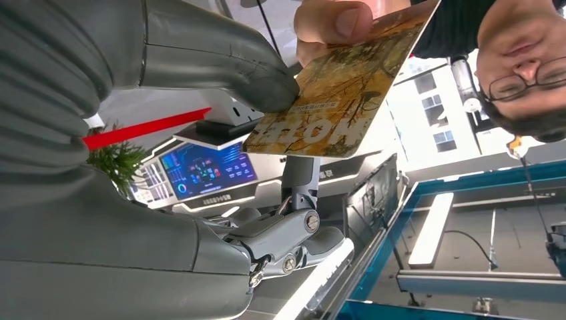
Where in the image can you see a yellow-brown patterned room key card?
[340,93]

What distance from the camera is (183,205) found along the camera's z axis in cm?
642.3

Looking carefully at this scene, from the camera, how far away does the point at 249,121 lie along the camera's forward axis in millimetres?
1422
